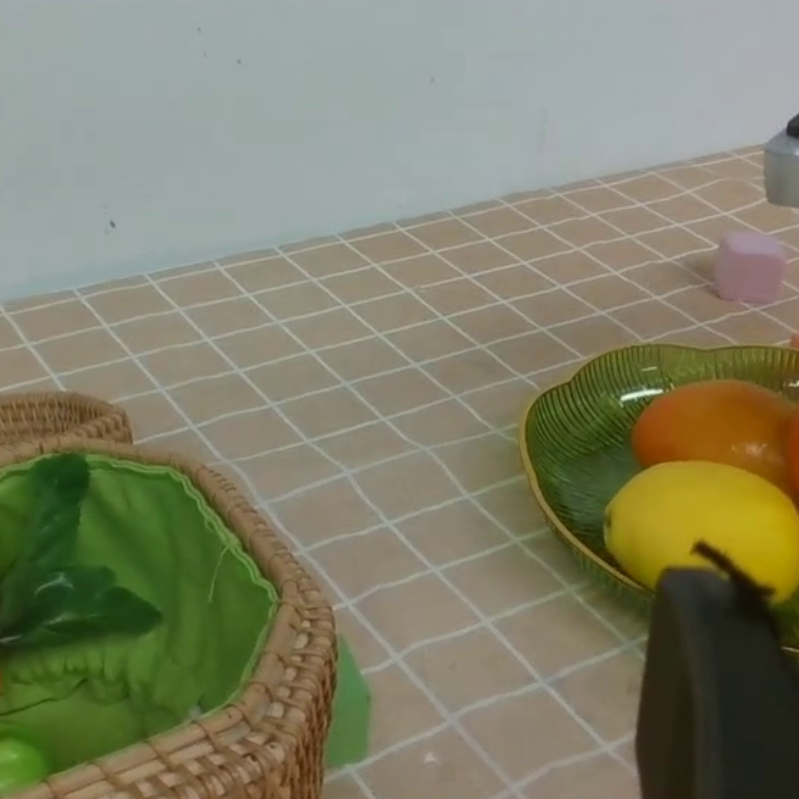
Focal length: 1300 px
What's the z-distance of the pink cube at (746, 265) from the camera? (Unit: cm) 86.9 cm
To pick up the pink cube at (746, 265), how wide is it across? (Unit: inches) 1.8 in
